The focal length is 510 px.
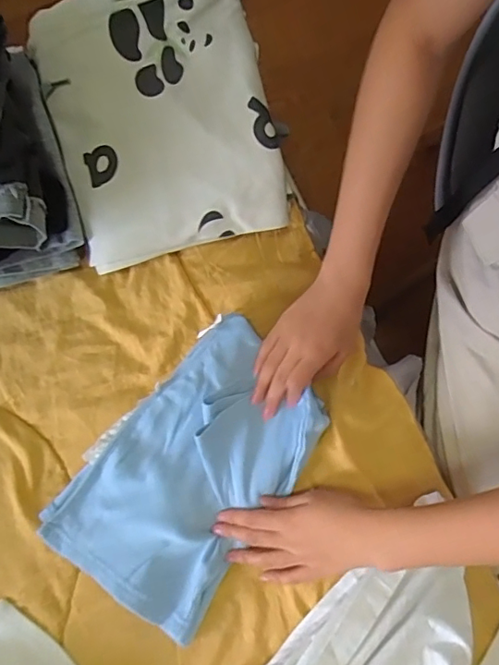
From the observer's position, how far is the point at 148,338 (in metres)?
0.534

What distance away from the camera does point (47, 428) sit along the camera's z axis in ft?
1.725

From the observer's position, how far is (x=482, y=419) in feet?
1.726

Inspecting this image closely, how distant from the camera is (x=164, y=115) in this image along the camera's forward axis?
1.599 ft

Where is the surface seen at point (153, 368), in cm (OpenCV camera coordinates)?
(-9.7, 3.7, 52.8)

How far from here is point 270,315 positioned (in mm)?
542

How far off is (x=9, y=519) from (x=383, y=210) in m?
0.467

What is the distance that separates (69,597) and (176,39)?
544 mm

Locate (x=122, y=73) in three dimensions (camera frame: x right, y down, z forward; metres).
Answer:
(-0.120, -0.246, 0.483)

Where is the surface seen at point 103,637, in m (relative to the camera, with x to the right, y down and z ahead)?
(-0.140, 0.292, 0.501)

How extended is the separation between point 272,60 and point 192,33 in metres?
0.636

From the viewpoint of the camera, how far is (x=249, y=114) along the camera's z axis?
1.619 ft

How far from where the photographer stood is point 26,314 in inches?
21.33

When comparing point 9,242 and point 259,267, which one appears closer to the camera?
point 9,242

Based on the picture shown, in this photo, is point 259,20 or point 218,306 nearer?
point 218,306

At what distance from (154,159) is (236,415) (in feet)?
0.867

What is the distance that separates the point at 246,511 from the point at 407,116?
15.24 inches

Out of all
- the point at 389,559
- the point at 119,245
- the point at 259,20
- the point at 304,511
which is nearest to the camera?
the point at 389,559

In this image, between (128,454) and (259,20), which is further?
(259,20)

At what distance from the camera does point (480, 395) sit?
0.520 m

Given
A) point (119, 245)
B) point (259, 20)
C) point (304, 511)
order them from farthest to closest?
point (259, 20), point (119, 245), point (304, 511)

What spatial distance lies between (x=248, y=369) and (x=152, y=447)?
0.121 metres

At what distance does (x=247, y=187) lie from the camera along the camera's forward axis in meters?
0.509
